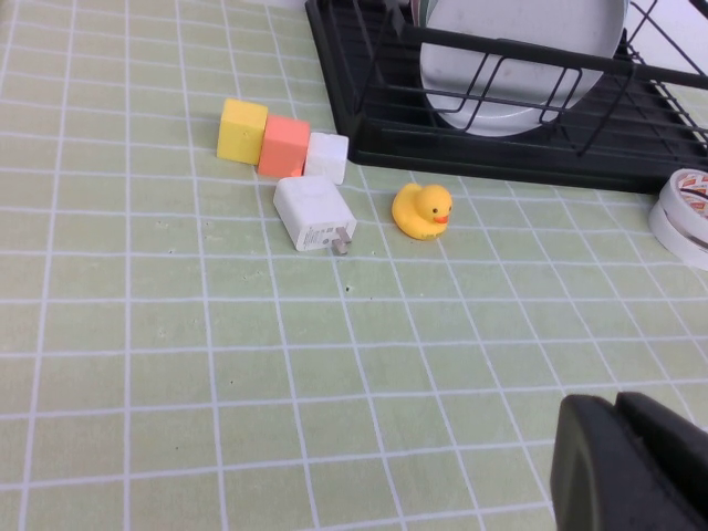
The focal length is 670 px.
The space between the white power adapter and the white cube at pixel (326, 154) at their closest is 2.7 cm.
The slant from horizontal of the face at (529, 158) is 22 deg.
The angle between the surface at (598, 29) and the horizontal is 85 deg.
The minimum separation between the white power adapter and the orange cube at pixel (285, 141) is 2.6 cm.
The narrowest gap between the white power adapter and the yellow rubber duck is 4.8 cm.
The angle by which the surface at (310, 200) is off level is 1 deg.
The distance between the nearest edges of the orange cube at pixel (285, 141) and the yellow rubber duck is 7.7 cm.
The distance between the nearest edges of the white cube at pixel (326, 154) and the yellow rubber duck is 4.5 cm.
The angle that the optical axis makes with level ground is 44 deg.
